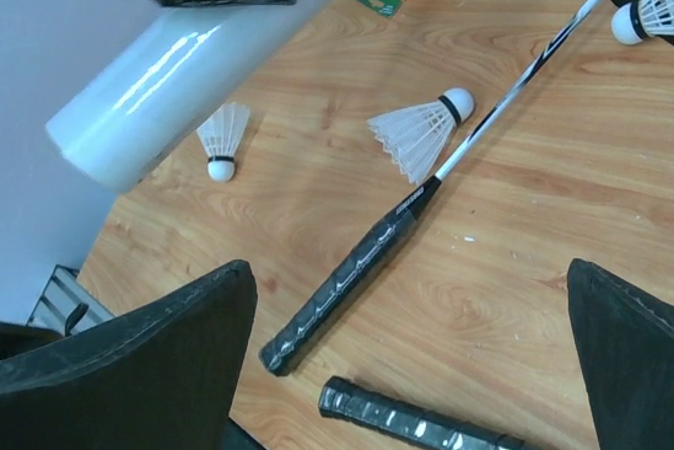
Relative to my gripper, is the racket handle at <281, 353> on the left or the right?
left
What distance along the pointing axis separates the jaws from the feathery white shuttlecock at <411, 129> in cm?
roughly 21.2 centimetres
How far away along the pointing direction is the racket handle at <281, 353> from the gripper fingertips in cm?
roughly 9.6 centimetres
I'd like the distance from the camera to the long white tube at <194, 55>. (Unit: cm)
roughly 31.4 centimetres
